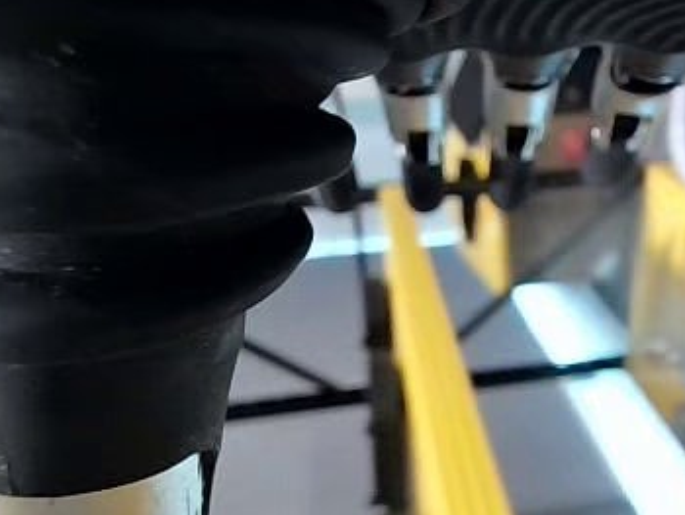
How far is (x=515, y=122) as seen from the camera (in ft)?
0.51

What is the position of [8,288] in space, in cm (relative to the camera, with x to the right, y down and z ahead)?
(-2.9, 0.3, 5.7)

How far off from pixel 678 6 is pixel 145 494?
10.4 cm

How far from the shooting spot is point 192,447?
0.253 ft

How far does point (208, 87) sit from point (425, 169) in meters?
0.11

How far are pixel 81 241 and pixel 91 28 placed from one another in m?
0.02

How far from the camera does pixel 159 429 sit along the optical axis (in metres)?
0.07

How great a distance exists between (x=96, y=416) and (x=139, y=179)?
0.03 meters

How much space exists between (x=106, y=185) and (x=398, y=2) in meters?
0.04

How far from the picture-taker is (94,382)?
6.4cm

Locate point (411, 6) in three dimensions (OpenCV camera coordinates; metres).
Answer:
(0.008, -0.030, 0.071)

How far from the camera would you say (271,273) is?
0.07m

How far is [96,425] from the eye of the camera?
0.07 m

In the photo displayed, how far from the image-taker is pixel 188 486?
0.08 m

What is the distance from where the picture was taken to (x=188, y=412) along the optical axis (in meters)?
0.07

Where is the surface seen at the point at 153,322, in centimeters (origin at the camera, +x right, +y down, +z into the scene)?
(-1.8, 0.6, 6.1)

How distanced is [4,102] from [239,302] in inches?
1.12

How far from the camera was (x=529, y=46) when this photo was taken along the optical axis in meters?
0.11
